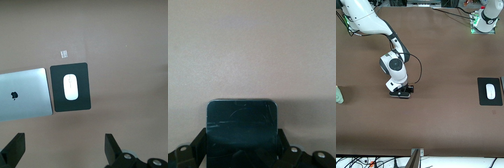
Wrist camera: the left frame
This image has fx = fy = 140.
gripper pushed 20 cm where it points... still short of the mouse @ (70, 87)? Answer yes or no.

Yes.

Determine whether the gripper is lined up with the mouse @ (70, 87) to a tolerance of 4 cm. Answer yes or no.

Yes.

